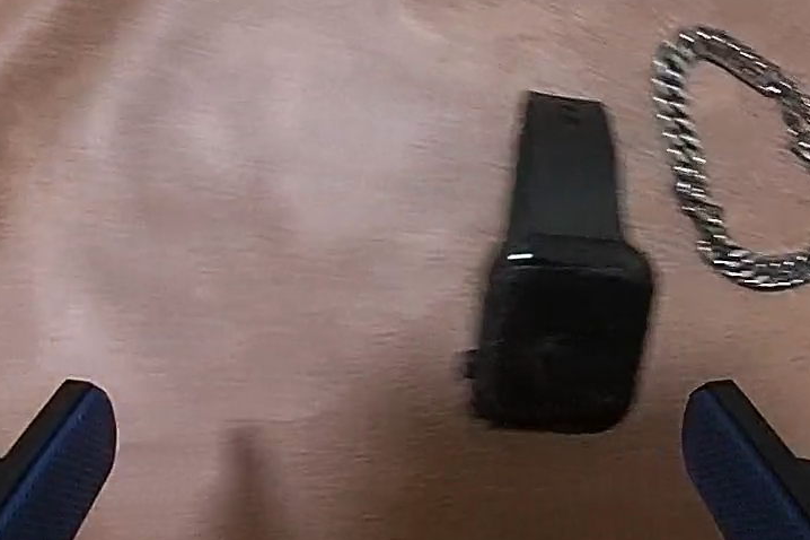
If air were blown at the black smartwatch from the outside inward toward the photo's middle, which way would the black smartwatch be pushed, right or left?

left

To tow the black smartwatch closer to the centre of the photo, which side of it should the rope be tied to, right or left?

left

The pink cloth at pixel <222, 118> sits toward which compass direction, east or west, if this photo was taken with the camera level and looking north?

west

